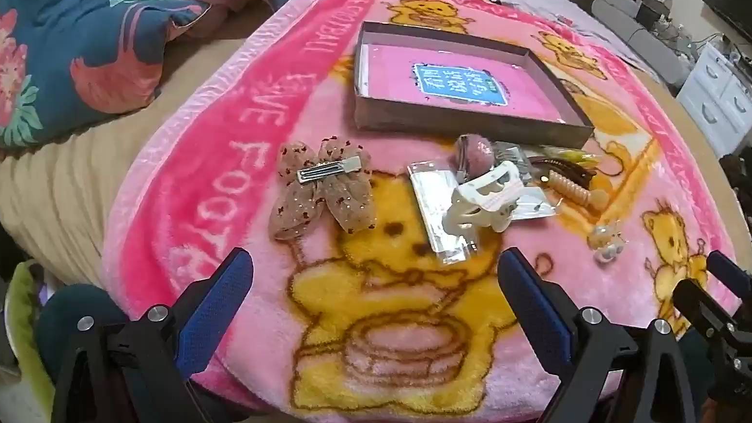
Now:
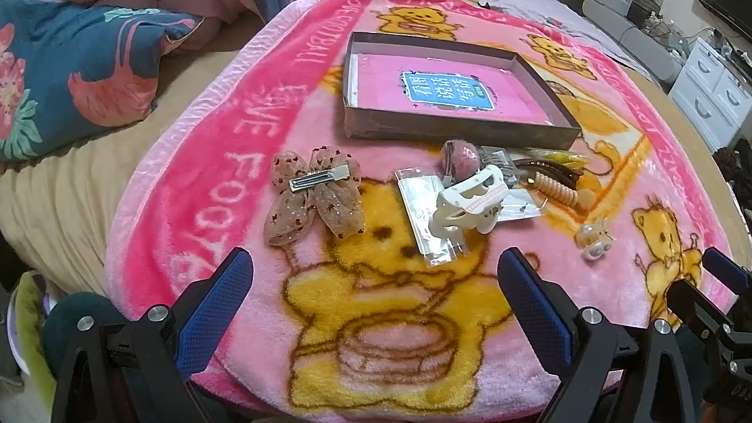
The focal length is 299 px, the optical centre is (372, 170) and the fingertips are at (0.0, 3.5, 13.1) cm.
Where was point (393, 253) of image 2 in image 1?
[405, 251]
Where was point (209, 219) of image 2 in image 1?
[212, 210]
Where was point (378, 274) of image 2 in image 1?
[388, 272]
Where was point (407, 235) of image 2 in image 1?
[419, 231]
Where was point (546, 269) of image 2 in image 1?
[559, 271]
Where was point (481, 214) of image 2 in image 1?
[497, 212]
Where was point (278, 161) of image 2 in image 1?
[285, 151]
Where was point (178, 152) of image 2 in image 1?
[181, 140]
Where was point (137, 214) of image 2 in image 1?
[136, 204]
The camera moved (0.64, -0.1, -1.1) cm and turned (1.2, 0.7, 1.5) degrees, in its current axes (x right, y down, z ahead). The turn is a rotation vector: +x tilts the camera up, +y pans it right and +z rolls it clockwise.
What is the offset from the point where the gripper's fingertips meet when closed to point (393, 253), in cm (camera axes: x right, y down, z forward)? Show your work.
Match in image 1: (405, 251)
Lens distortion: too large to triangulate
Depth by eye ≈ 22.4 cm
Right of the camera ≈ 1.6 cm
Down from the camera ≈ 6.4 cm
From the fingertips = (right, down, depth) - fingertips = (1.6, 6.4, 22.4) - (0.0, 3.5, 13.1) = (1.6, 2.9, 9.3) cm
Would the fingertips close on that exact spot? no
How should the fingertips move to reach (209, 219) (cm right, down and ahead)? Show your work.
Match in image 1: (212, 210)
Lens distortion: too large to triangulate
Depth by eye ≈ 23.6 cm
Right of the camera ≈ -14.6 cm
Down from the camera ≈ 4.4 cm
From the fingertips = (right, down, depth) - fingertips = (-14.6, 4.4, 23.6) - (0.0, 3.5, 13.1) = (-14.6, 0.9, 10.5) cm
Would the fingertips close on that exact spot? no
